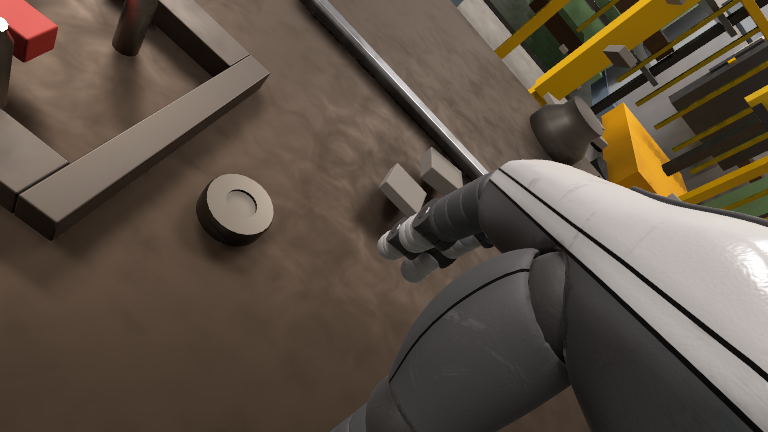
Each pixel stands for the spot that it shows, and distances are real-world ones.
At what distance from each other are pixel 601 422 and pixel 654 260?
25 mm

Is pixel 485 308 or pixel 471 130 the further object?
pixel 471 130

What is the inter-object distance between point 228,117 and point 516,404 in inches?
21.61

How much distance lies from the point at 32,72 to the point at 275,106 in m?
0.27

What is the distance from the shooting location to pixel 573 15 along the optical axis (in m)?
5.35

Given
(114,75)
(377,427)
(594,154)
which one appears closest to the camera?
(377,427)

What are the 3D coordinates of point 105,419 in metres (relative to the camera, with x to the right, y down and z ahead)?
(-0.215, 0.157, 0.336)

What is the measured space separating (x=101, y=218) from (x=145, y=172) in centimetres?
6.9

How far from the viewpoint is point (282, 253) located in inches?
20.18

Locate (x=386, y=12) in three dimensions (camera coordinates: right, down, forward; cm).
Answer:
(0.6, -47.5, 101.6)

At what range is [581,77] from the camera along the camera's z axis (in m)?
1.63

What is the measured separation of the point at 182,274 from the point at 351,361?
21.0 cm

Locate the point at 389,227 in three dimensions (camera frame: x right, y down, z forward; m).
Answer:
(0.008, 0.017, 0.660)

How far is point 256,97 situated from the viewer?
0.61 meters

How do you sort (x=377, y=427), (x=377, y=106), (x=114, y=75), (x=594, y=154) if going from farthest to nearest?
(x=594, y=154) → (x=377, y=106) → (x=114, y=75) → (x=377, y=427)

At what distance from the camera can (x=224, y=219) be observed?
0.45 m

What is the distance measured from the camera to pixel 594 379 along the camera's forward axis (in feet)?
0.22

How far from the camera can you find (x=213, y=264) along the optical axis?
0.45 metres

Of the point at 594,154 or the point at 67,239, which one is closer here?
the point at 67,239

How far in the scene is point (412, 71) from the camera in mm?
959

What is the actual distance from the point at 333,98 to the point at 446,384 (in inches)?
26.89

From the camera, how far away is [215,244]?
46.3cm
